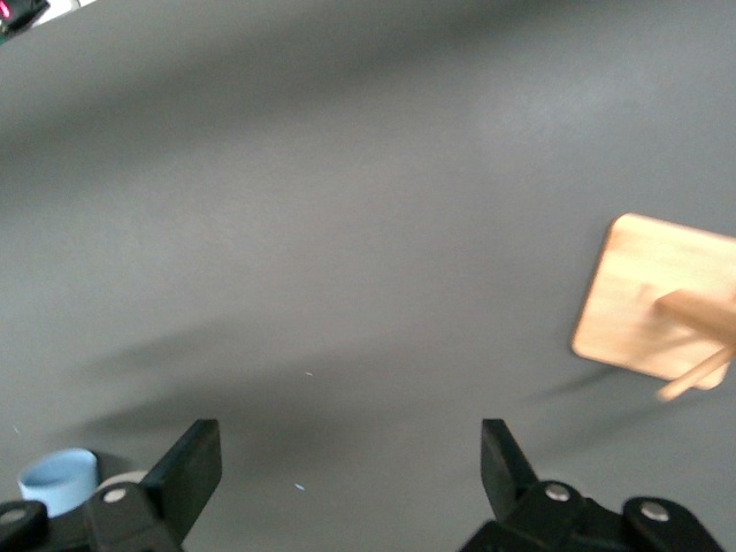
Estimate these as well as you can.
1. quick check: point <169, 142> or point <503, 495> closer to cam? Use a full sentence.
From the camera's viewpoint, the closer of point <169, 142> and point <503, 495> is point <503, 495>.
2. Estimate the depth separation of point <152, 461> relative to point <252, 51>. Use a full sentence.
The extra depth of point <152, 461> over point <252, 51> is 9.5 cm.
3. Give me the depth of point <577, 122>. Use a full sentence.
Point <577, 122> appears at a camera distance of 47.1 cm.
4. Who is nearer to the camera, point <476, 81> or point <158, 243>? Use a full sentence.
Looking at point <476, 81> and point <158, 243>, what sits nearer the lens is point <476, 81>.
5. Straight-line distance, point <476, 81> to point <152, 461>? Use a full sentence.
The 3D distance between point <476, 81> and point <152, 461> comes to 63.2 cm.
